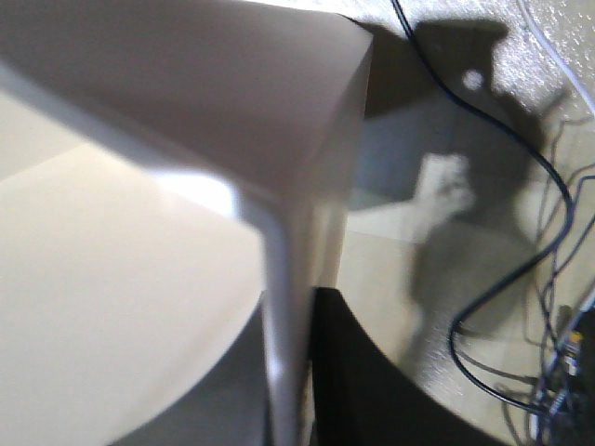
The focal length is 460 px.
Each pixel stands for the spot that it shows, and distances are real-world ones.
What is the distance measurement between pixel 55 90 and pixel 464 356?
0.71 m

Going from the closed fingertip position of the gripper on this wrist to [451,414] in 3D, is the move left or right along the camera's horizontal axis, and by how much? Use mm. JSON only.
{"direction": "right", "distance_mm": 21}

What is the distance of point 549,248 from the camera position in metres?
0.61

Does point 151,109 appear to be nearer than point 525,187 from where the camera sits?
Yes

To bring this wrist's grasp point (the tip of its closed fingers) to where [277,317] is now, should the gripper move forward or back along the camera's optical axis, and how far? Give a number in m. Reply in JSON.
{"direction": "back", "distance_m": 0.032}

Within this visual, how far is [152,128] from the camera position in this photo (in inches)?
3.60

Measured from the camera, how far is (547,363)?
26.65 inches

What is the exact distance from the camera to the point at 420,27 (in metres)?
0.54

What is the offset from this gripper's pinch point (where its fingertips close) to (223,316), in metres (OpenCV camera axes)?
(-0.044, 0.032, 0.140)

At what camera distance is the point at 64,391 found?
216 millimetres

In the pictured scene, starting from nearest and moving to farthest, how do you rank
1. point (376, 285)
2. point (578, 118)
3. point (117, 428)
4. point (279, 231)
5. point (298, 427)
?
point (279, 231) < point (298, 427) < point (117, 428) < point (578, 118) < point (376, 285)

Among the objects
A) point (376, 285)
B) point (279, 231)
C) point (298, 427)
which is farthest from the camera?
point (376, 285)

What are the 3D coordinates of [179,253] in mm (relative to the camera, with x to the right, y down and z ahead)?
(-86, 32, 325)

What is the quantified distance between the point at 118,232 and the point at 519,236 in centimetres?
50.2

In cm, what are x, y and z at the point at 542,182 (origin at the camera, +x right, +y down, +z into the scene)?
(30.3, -3.2, 58.4)

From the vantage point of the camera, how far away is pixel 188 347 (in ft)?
0.80

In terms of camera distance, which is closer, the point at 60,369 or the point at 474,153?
the point at 60,369

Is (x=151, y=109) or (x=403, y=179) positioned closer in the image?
(x=151, y=109)

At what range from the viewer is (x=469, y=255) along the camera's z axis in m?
0.63

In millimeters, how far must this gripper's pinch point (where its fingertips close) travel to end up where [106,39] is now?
99

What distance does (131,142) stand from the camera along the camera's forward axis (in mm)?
82

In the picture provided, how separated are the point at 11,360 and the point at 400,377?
219 mm

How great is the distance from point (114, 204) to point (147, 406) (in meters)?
0.21

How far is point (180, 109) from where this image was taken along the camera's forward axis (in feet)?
0.35

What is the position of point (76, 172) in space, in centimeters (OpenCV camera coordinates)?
(-20.2, -3.2, 41.2)

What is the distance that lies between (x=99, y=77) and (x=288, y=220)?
2.42 inches

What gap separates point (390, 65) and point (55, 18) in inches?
18.65
